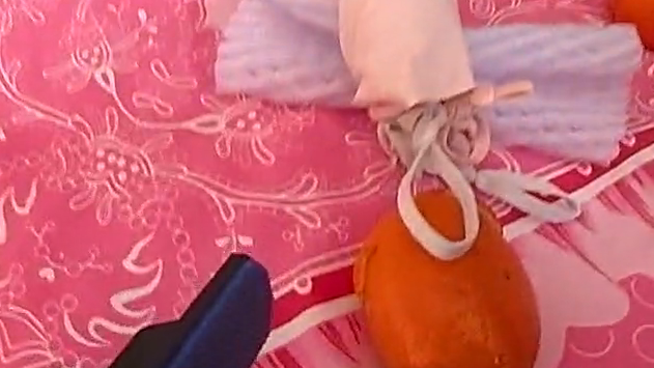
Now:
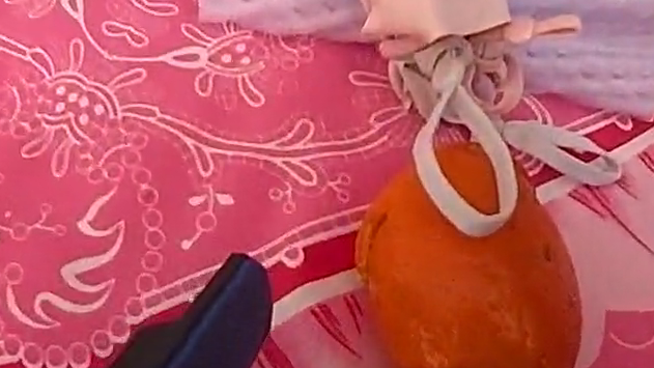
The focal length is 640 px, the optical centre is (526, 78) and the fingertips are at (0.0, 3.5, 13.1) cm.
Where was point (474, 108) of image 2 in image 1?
[445, 160]
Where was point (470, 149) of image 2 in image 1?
[442, 192]
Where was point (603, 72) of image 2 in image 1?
[562, 125]
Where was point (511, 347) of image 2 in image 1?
[476, 347]
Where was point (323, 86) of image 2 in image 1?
[324, 146]
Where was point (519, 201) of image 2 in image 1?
[481, 230]
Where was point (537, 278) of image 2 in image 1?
[498, 293]
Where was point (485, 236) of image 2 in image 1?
[453, 259]
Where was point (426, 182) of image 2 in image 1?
[406, 219]
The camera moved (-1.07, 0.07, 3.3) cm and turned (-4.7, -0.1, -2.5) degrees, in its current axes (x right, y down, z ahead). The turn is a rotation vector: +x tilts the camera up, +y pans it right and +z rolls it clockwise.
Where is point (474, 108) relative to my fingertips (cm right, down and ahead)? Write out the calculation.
Match in image 1: (445, 160)
Lens distortion: small
With the camera's turn undone = (445, 160) rotated by (4.7, 0.1, 2.5) degrees = (444, 104)
Shift in x = 444 - 474 = -30 px
Pixels from centre = 444 - 526 = -82 px
Depth = (focal length · move right - pixels from centre · move ahead) / shift = (640 · (-1.07) - (-82) · 3.3) / (-30) = (-684.8 - (-270.6)) / (-30) = -414.2 / (-30) = 13.8 cm
Right of the camera = (x - centre x) · depth / focal length = (474 - 526) · 13.8 / 640 = -1.1 cm
Down from the camera = (y - centre y) · depth / focal length = (108 - 78) · 13.8 / 640 = 0.6 cm
From the fingertips = (right, down, depth) - fingertips = (-1.1, 0.6, 13.8) - (0.0, 3.5, 13.1) = (-1.1, -2.9, 0.7) cm
Between the fingers? no
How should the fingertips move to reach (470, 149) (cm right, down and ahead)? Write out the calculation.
Match in image 1: (442, 192)
Lens distortion: small
With the camera's turn undone = (442, 192) rotated by (4.7, 0.1, 2.5) degrees = (440, 135)
Shift in x = 440 - 470 = -30 px
Pixels from centre = 440 - 526 = -86 px
Depth = (focal length · move right - pixels from centre · move ahead) / shift = (640 · (-1.07) - (-86) · 3.3) / (-30) = (-684.8 - (-283.8)) / (-30) = -401 / (-30) = 13.4 cm
Right of the camera = (x - centre x) · depth / focal length = (470 - 526) · 13.4 / 640 = -1.2 cm
Down from the camera = (y - centre y) · depth / focal length = (149 - 78) · 13.4 / 640 = 1.5 cm
From the fingertips = (right, down, depth) - fingertips = (-1.2, 1.5, 13.4) - (0.0, 3.5, 13.1) = (-1.2, -2.0, 0.3) cm
Between the fingers? no
